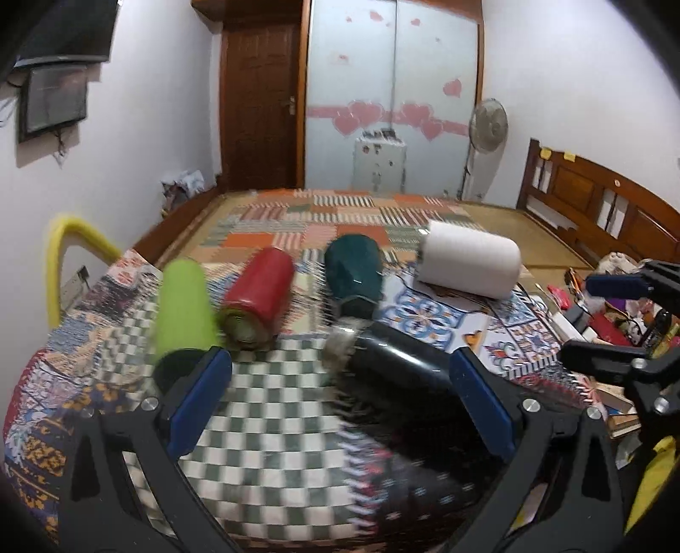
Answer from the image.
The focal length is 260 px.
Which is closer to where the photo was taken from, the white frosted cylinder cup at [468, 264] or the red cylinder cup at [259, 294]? The closer one is the red cylinder cup.
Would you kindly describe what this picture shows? Several colourful cylindrical containers lie on patterned patchwork fabric in a bedroom, with dark gripper jaws in the foreground and a wardrobe decorated with pink hearts behind.
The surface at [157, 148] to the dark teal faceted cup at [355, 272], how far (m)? I'd say 1.940 m.
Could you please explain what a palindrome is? A palindrome is a word or phrase that reads the same forwards and backwards, such as "level".
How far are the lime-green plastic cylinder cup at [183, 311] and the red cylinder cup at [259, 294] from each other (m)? Best guess: 0.073 m.
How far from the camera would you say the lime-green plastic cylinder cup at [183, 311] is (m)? That's 0.193 m.
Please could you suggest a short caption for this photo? Colourful cylinders on patchwork cloth
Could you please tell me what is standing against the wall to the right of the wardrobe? A standing electric fan
